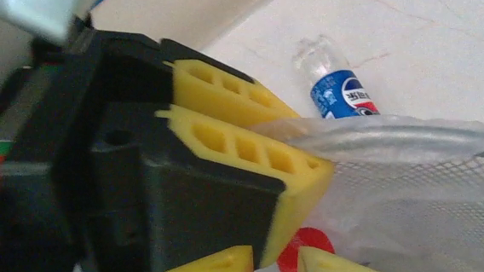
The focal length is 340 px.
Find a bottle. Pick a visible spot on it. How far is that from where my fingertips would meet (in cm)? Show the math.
Where the fingertips would meet: at (275, 262), depth ≈ 9.4 cm
Bottle: at (339, 95), depth ≈ 36.5 cm
Forward = object depth - fingertip depth = 36.5 - 9.4 = 27.1 cm
Right of the fingertips ≈ 7.3 cm
Down from the fingertips ≈ -8.4 cm
Straight-line distance = √(forward² + right² + down²) = √(27.1² + 7.3² + (-8.4)²) = 29.3 cm
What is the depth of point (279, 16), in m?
0.511
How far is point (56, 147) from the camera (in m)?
0.066
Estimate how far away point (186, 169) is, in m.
0.076
